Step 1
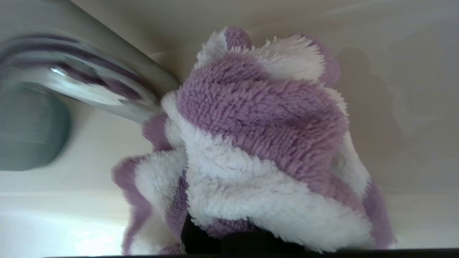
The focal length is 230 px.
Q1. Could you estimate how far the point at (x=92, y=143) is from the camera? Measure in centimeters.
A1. 19.0 cm

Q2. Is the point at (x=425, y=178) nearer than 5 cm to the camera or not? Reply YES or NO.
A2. NO

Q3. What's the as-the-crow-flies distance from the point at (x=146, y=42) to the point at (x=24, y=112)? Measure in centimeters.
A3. 10.7 cm

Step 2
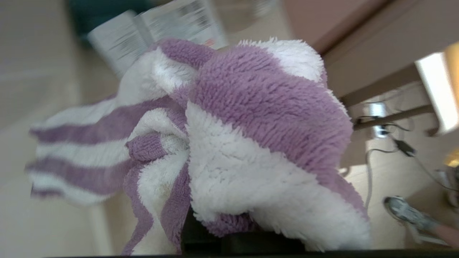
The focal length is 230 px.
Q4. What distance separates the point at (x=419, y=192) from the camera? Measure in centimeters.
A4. 136.1 cm

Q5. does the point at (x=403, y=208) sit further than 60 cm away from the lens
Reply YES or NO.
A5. YES

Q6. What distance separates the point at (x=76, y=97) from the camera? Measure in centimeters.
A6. 32.5 cm

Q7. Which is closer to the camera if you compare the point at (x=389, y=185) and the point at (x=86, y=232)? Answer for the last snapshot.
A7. The point at (x=86, y=232)

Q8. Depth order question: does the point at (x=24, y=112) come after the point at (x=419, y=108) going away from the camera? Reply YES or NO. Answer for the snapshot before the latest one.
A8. YES

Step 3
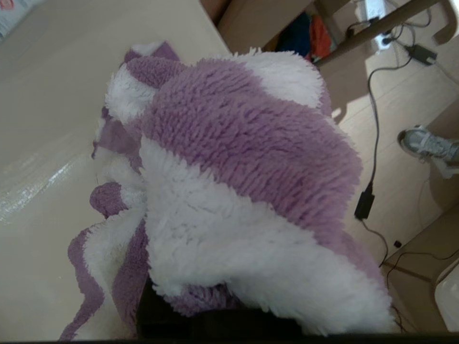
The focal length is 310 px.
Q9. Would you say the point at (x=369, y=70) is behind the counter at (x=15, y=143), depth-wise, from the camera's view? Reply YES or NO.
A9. YES

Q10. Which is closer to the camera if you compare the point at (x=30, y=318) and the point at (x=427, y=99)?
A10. The point at (x=30, y=318)

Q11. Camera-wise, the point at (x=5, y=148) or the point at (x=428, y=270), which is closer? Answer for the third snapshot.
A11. The point at (x=5, y=148)

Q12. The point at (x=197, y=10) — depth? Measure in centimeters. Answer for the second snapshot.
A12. 37.9 cm

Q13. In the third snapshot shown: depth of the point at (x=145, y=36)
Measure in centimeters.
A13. 32.4 cm

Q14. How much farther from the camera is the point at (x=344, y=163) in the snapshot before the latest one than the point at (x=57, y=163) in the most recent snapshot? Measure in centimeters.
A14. 99.1 cm

